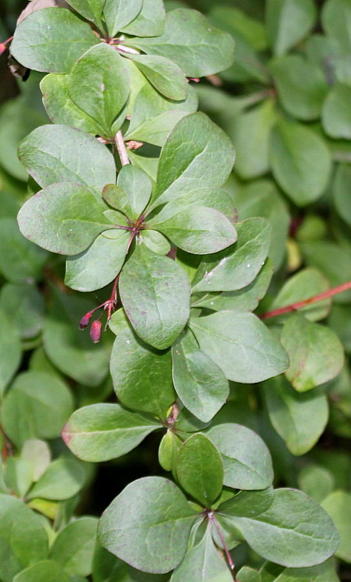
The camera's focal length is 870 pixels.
**Question:** Can I get the width of the green leaf located at (155, 297)? Answer in inches. Answer in JSON.
**Answer:** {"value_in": 0.7}

**Question:** Before I do anything, I need to know how wide the branch located at (122, 148) is. Answer in inches. Answer in JSON.
**Answer:** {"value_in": 0.1}

**Question:** Please tell me how long the green leaf located at (155, 297) is. Answer in inches. Answer in JSON.
**Answer:** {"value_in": 1.1}

**Question:** So how far away from us is the branch located at (122, 148) in this picture? Answer in inches. Answer in JSON.
**Answer:** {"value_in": 10.1}

